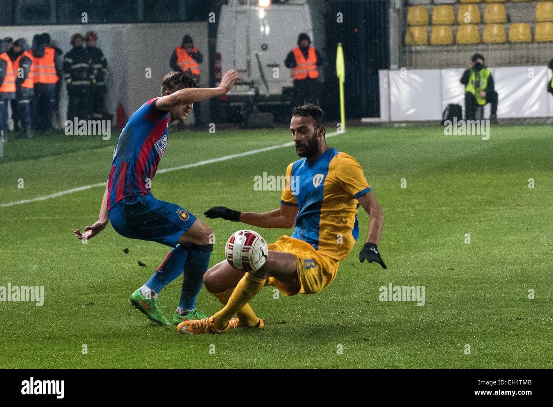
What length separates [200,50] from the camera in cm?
2803

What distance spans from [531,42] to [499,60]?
3.33 feet

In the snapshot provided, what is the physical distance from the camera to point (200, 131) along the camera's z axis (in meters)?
25.8

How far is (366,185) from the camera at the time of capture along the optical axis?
19.6 feet

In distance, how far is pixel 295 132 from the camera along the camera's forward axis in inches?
237

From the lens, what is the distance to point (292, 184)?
20.7ft

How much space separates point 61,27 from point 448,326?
23.5 metres

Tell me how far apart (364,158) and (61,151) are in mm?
6370

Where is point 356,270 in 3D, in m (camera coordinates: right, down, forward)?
(0.63, 0.52, 8.23)

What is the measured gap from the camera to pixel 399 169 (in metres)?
15.5

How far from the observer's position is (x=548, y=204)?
1159 cm

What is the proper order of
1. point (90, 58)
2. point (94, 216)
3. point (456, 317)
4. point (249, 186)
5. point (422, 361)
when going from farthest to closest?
1. point (90, 58)
2. point (249, 186)
3. point (94, 216)
4. point (456, 317)
5. point (422, 361)

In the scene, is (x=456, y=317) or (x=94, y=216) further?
(x=94, y=216)

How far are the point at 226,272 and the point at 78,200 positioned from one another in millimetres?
6936

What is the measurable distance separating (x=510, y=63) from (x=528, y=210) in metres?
18.0

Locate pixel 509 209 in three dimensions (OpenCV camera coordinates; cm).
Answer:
(251, 6, 1128)

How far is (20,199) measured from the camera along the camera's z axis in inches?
512

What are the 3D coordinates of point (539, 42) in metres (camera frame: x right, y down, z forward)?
(7.15, -4.38, 28.50)

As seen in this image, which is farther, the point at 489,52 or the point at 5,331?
the point at 489,52

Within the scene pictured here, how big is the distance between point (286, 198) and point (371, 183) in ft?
24.9

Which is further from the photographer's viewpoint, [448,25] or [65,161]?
[448,25]

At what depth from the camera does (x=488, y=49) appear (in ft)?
93.6

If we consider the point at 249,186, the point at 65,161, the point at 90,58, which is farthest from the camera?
the point at 90,58
